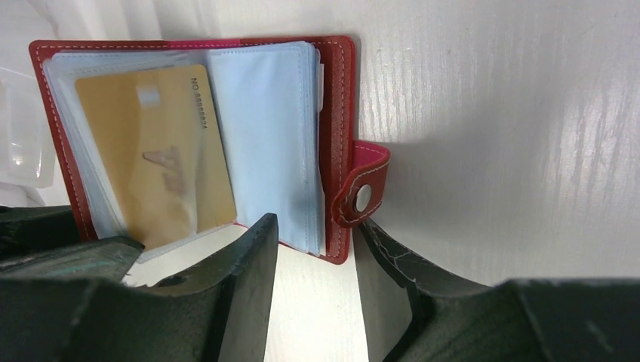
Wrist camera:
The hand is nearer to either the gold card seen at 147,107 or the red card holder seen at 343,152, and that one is the red card holder.
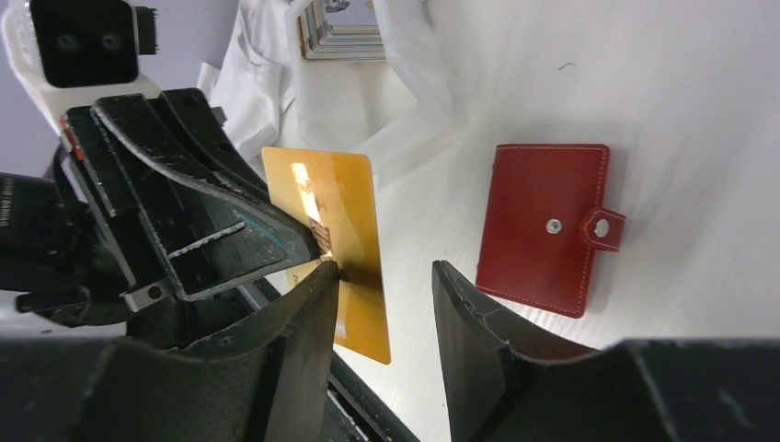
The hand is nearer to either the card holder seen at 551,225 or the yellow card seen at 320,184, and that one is the yellow card.
